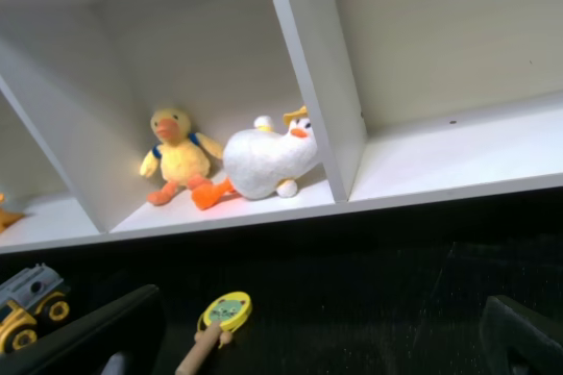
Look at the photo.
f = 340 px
> Someone named the side of the yellow plush duck at x=179, y=156 that the white goose plush at x=268, y=157 is on and got it right. Which side did they name, right or left?
right
> Suppose the yellow plush duck at x=179, y=156 stays put and the white goose plush at x=268, y=157 is blown toward it. Would the white goose plush at x=268, y=157 drift to the right in the photo?
no
> If you slide a sheet of paper up over the printed photo from its bottom edge, which of the wooden handle at x=205, y=344 or the white goose plush at x=268, y=157 gets hidden first?
the wooden handle
